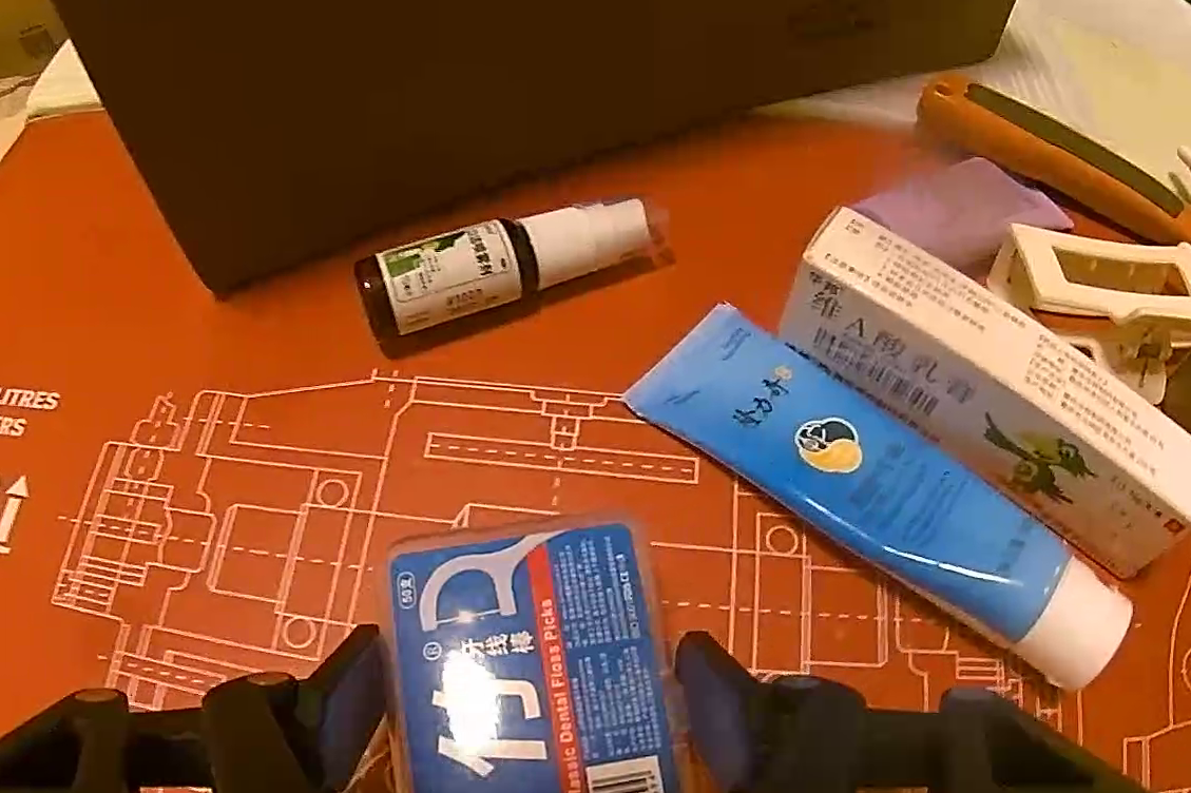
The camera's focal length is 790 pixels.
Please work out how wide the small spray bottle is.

2.4 cm

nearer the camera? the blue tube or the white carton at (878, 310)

The white carton is closer.

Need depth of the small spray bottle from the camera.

20.1 cm or so.

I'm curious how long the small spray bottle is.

Around 8.5 cm long.

